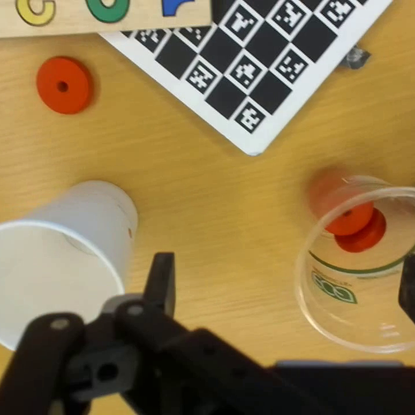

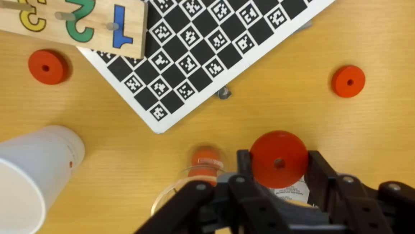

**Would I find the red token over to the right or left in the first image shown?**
left

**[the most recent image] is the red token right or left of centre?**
right

